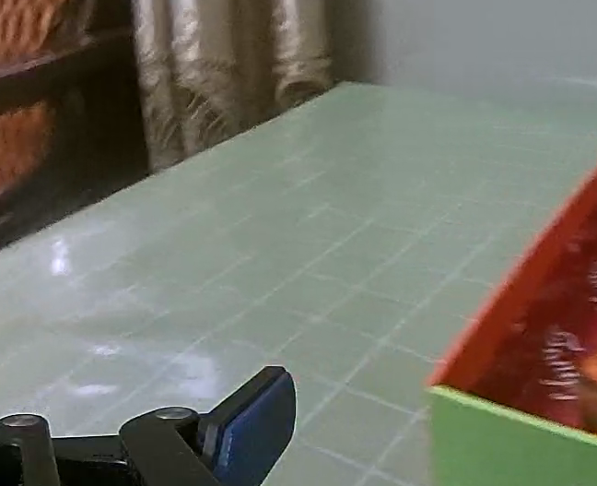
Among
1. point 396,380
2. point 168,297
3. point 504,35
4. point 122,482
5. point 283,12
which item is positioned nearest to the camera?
point 122,482

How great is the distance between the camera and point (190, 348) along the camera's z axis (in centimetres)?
31.2

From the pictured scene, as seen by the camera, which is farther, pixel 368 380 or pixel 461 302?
pixel 461 302

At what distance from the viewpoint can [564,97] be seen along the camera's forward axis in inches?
23.74

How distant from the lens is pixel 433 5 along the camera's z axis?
65.9cm

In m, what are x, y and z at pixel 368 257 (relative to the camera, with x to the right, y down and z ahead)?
(0.038, 0.008, 0.369)

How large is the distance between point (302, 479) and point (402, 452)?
0.037 meters

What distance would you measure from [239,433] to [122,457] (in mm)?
22

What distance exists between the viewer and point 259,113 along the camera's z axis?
74.2cm

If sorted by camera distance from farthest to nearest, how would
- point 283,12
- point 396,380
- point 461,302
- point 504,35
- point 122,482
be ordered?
point 283,12, point 504,35, point 461,302, point 396,380, point 122,482

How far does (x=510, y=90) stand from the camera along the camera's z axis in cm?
63.8

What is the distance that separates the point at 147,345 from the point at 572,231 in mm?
200

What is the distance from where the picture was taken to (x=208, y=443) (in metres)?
0.106

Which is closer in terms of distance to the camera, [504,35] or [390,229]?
[390,229]

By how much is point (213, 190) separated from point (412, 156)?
14.7 centimetres

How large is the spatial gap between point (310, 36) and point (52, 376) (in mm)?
505

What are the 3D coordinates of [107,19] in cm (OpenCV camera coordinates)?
(-24.1, -26.1, 78.5)

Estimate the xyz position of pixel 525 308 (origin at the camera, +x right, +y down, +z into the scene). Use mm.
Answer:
(83, 25, 243)

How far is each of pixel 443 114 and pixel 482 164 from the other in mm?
122

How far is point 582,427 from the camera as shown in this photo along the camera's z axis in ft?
0.743

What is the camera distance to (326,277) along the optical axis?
355 mm

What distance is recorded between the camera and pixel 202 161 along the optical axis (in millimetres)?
529
